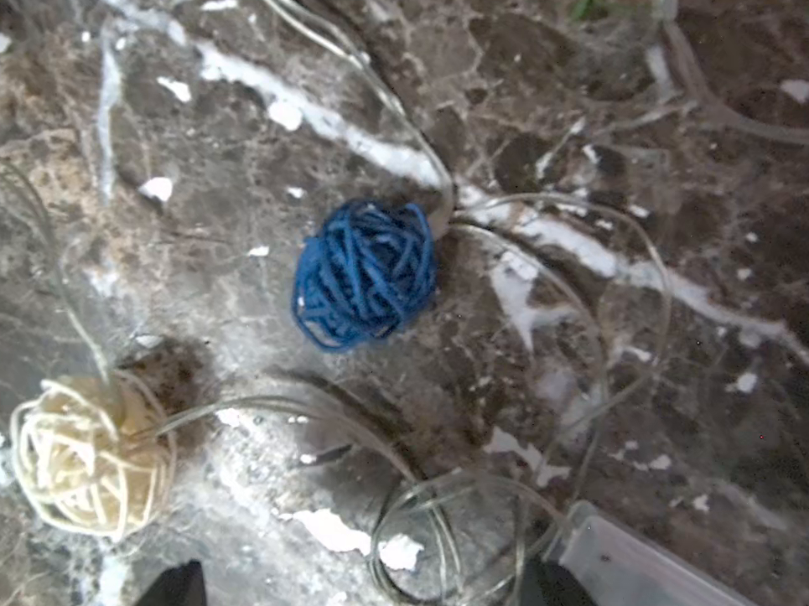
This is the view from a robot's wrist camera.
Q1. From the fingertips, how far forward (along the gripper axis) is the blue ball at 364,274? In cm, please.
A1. 3.6

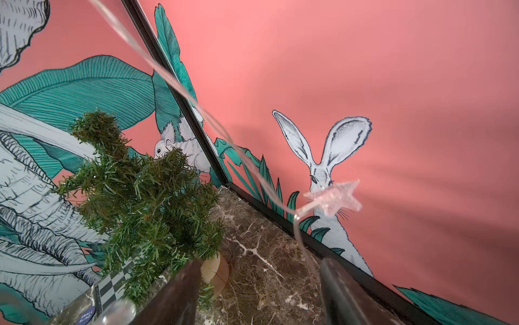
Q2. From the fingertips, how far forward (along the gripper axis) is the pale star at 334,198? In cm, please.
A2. 18.3

